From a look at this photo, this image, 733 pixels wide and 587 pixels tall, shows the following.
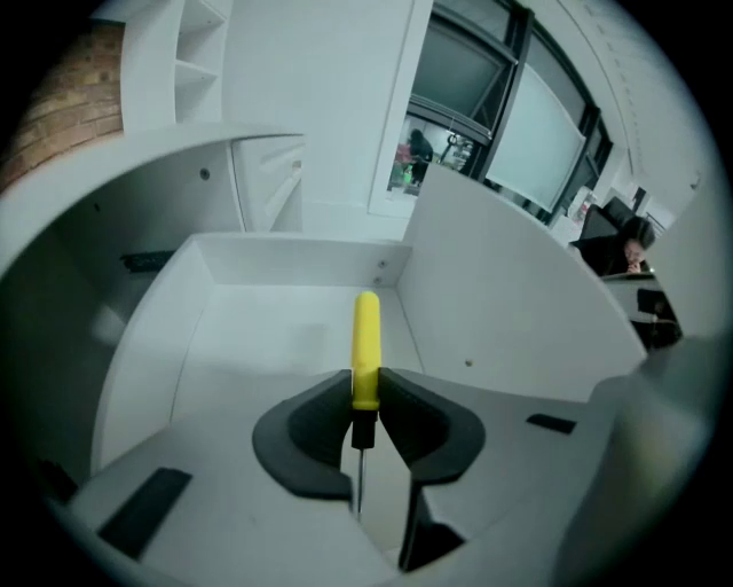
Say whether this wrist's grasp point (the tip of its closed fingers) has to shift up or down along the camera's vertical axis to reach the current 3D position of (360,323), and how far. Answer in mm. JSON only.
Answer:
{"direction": "up", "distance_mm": 29}

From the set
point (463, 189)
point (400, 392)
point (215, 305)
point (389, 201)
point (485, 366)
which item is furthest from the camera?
point (389, 201)

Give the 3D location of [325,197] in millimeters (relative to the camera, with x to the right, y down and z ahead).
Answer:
(-243, -568, 984)

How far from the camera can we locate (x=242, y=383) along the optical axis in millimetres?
146

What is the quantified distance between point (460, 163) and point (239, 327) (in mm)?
1848

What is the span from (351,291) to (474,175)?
1714 mm

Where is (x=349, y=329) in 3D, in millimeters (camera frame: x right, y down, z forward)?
(-19, 50, 213)

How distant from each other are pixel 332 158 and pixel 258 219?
34.28 inches

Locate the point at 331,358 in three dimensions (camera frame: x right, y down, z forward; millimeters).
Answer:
(-38, 78, 186)

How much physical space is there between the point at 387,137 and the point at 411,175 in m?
0.499

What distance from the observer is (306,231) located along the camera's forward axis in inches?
44.05

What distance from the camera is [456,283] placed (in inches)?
5.73

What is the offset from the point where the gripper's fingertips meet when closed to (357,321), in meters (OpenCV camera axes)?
(-0.013, -0.030, 0.012)

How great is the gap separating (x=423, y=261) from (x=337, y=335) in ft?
0.447

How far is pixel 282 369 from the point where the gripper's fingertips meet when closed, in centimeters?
11.8

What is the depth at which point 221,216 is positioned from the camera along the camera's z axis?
17.6cm

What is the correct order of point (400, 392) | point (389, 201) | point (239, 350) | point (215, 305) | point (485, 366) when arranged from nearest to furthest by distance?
point (400, 392), point (485, 366), point (239, 350), point (215, 305), point (389, 201)

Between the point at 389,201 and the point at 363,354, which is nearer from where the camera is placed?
the point at 363,354

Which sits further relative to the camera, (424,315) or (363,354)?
(424,315)

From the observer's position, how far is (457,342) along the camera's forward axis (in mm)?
141

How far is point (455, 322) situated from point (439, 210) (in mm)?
115

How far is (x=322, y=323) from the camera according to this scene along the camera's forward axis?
0.692ft

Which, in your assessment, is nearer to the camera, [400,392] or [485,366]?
[400,392]

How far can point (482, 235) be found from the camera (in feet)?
0.375

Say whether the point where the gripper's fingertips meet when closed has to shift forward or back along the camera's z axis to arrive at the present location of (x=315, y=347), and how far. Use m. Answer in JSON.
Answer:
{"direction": "forward", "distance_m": 0.080}

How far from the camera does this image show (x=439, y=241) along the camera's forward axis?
0.551ft

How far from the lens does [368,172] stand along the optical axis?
919 millimetres
